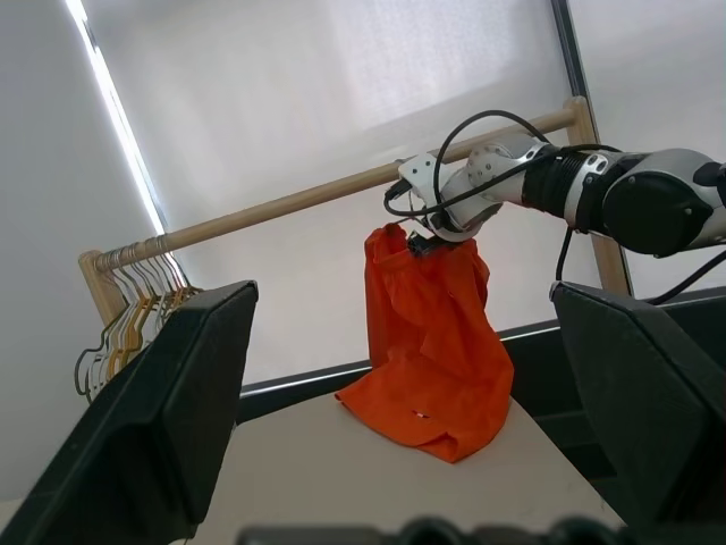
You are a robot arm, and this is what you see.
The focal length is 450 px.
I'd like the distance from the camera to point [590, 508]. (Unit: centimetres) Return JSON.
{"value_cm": 35.6}
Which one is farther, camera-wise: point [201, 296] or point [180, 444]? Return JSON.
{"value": "point [201, 296]"}
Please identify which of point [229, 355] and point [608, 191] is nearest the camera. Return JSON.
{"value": "point [229, 355]"}
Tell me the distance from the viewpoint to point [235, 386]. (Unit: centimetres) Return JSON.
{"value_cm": 8.6}
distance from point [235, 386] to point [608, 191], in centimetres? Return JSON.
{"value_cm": 33.1}
